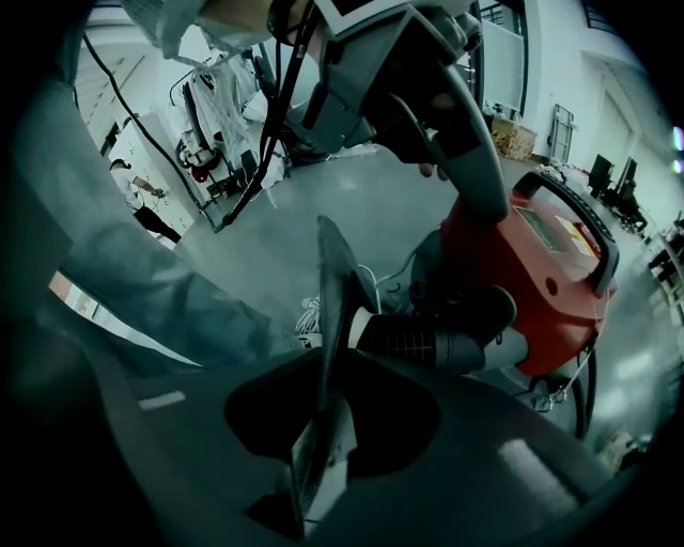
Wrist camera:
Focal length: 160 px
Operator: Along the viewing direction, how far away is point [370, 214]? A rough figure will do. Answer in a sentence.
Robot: From the lens, point [370, 214] is about 88 centimetres away.
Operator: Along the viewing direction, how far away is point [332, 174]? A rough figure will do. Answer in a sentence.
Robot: From the lens, point [332, 174] is about 135 centimetres away.
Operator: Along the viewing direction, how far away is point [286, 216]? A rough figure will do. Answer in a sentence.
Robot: From the lens, point [286, 216] is about 104 centimetres away.
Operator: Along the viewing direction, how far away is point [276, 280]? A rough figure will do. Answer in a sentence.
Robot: From the lens, point [276, 280] is about 71 centimetres away.
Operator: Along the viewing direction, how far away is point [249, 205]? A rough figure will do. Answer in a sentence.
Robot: From the lens, point [249, 205] is about 131 centimetres away.
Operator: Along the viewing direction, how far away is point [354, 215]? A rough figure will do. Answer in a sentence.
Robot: From the lens, point [354, 215] is about 90 centimetres away.
